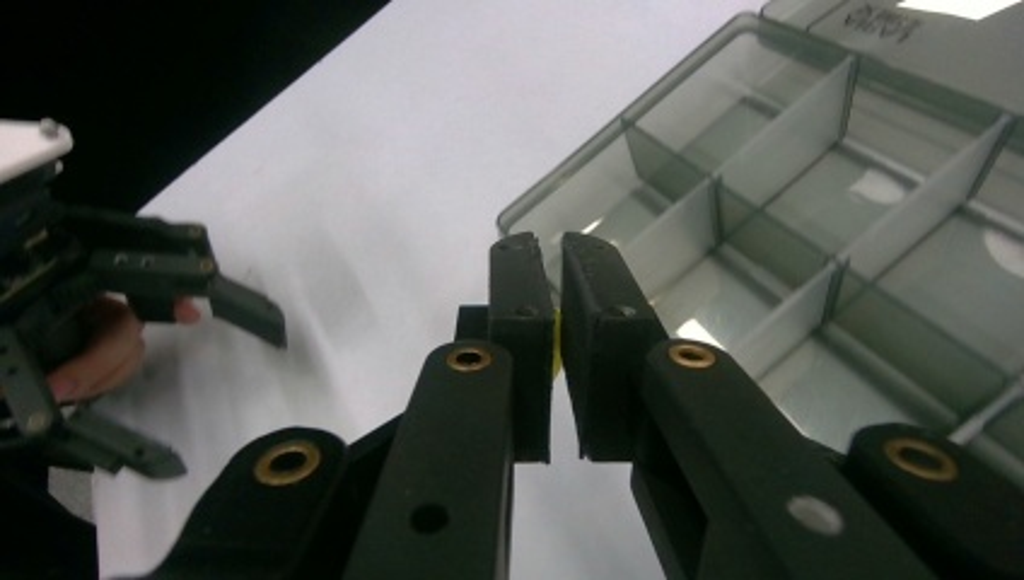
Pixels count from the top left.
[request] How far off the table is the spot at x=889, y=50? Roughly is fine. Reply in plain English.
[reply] It's 0in up.
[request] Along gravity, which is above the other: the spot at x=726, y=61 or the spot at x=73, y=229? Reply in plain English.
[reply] The spot at x=73, y=229 is higher.
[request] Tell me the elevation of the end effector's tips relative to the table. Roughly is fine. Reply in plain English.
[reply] The drop is 4in.
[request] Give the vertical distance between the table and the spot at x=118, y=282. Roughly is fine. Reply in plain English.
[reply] Its height is 3in.
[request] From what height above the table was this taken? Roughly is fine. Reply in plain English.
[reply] The camera is at 8in.
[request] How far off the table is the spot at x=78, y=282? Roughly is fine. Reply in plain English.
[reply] Its height is 3in.
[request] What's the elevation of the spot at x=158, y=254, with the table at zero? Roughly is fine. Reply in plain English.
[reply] Its height is 3in.
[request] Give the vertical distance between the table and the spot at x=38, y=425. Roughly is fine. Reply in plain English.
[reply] Its height is 4in.
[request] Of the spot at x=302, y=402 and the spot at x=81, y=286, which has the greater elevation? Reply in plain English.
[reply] The spot at x=81, y=286 is higher.
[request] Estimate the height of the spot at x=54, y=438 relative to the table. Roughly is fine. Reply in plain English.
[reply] It's 3in up.
